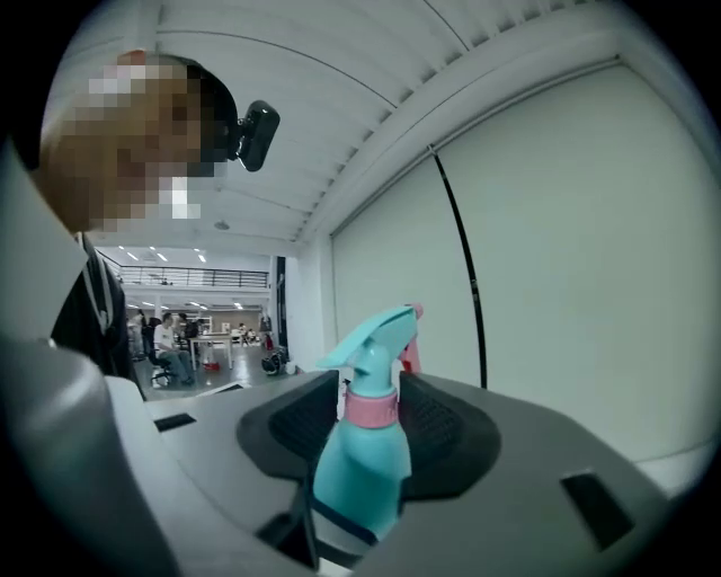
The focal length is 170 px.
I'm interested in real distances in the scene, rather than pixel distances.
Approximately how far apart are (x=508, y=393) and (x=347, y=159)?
236.6 cm

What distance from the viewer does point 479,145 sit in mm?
820

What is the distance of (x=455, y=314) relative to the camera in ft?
3.373

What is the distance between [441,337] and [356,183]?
1.628 meters

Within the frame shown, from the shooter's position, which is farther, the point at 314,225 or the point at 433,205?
the point at 314,225

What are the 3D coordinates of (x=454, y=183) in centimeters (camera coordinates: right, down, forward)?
(64.2, -74.8, 100.7)

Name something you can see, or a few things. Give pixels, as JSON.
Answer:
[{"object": "pink collar", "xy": [371, 409]}]

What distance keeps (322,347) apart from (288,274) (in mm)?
2516

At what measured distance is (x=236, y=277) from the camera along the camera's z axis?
6753mm

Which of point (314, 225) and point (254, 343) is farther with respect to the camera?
point (254, 343)

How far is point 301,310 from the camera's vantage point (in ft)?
10.232

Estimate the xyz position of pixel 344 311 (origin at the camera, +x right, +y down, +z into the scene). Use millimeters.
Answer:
(-256, 300, 2203)

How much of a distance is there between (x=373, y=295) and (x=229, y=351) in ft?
21.319

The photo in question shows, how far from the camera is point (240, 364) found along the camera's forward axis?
4.159 m

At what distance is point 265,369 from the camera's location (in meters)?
3.234

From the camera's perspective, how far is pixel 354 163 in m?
1.512

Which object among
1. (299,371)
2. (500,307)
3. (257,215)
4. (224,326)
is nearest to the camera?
(500,307)

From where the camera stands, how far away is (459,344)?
0.995m
